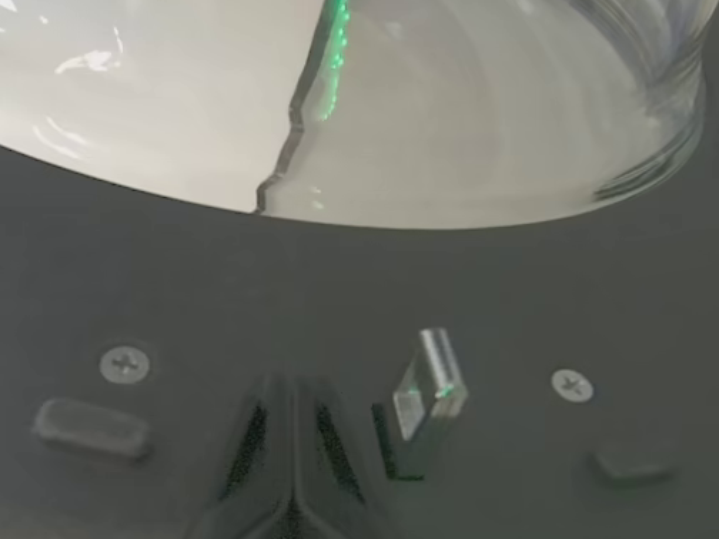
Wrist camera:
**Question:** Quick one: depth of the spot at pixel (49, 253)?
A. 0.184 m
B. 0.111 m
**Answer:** B.

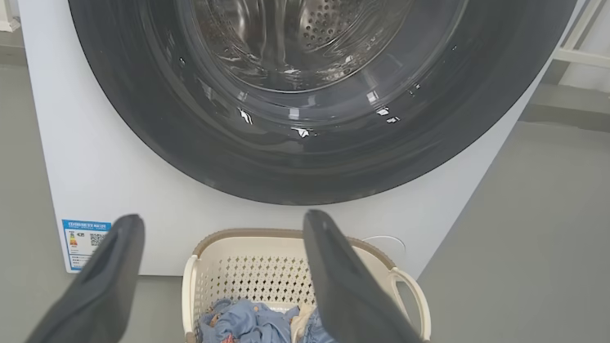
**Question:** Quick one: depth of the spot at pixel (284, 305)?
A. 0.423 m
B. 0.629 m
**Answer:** B.

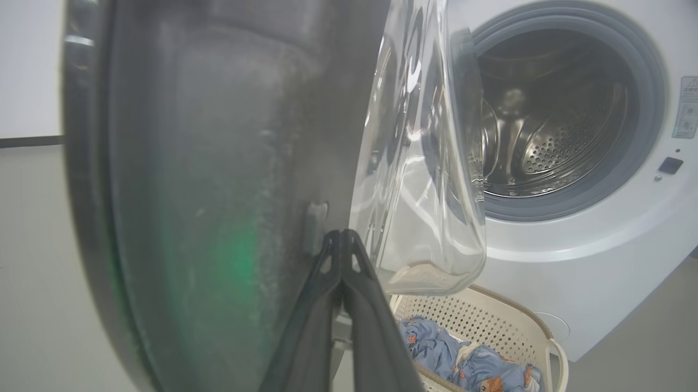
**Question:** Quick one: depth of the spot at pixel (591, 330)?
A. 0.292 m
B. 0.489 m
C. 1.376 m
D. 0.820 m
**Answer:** B.

